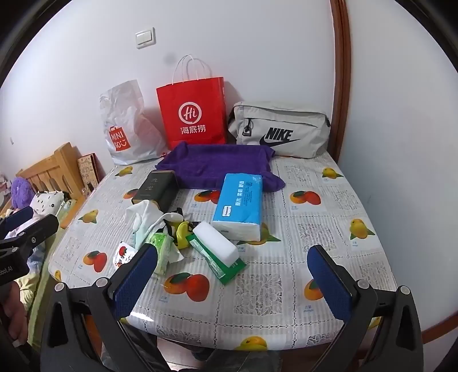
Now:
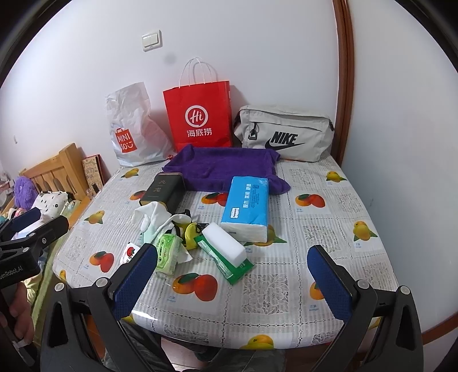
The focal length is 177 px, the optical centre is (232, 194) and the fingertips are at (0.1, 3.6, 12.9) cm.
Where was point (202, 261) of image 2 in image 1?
[194, 261]
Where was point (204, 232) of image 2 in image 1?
[195, 231]
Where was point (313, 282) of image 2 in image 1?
[308, 282]
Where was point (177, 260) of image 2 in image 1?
[168, 260]
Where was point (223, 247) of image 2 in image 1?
[214, 246]
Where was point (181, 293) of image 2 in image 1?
[173, 293]
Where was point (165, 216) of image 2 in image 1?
[157, 215]
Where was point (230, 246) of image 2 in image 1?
[222, 245]
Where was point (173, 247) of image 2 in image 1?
[164, 246]
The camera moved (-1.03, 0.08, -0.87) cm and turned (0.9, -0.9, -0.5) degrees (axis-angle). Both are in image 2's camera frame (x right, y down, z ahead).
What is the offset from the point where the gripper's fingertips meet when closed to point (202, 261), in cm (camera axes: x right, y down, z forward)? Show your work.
In image 1: (194, 261)
Lens distortion: small
Corrected for the turn = (194, 261) rotated by (-0.9, 0.9, 0.5) degrees = (196, 264)
Disparity in x = 196 - 202 = -6 px, too small to triangulate
Depth by eye ~ 31.9 cm
Right of the camera ~ -5.8 cm
Down from the camera ~ 12.9 cm
Offset = (right, down, depth) - fingertips = (-5.8, 12.9, 31.9) - (0.1, 3.6, 12.9) = (-5.9, 9.3, 19.0) cm
Between the fingers? no
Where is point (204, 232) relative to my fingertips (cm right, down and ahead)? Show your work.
In image 1: (195, 231)
Lens distortion: small
Corrected for the turn = (195, 231) rotated by (-0.9, 0.9, 0.5) degrees = (197, 233)
Disparity in x = 197 - 204 = -7 px, too small to triangulate
Depth by eye ~ 30.4 cm
Right of the camera ~ -5.0 cm
Down from the camera ~ 6.6 cm
Offset = (right, down, depth) - fingertips = (-5.0, 6.6, 30.4) - (0.1, 3.6, 12.9) = (-5.1, 3.0, 17.5) cm
Between the fingers? no
